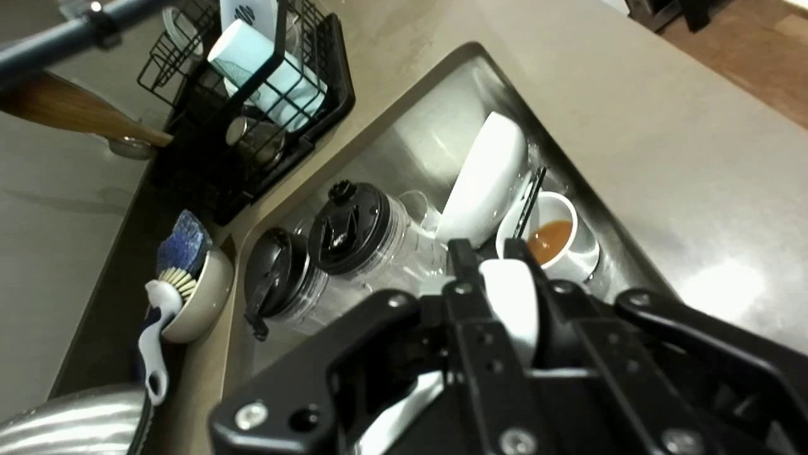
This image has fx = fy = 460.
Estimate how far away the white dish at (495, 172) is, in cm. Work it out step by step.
Real size ~ 6.9 cm
Edge pixels: (460, 173), (516, 199)
Size in pixels = sqrt((516 - 460)**2 + (199 - 173)**2) = 62 px
Distance = focal length * real size / size in pixels = 460 * 6.9 / 62 = 51.2 cm
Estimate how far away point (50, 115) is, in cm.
51.8
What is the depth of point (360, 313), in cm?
11.8
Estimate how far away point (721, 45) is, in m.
1.391
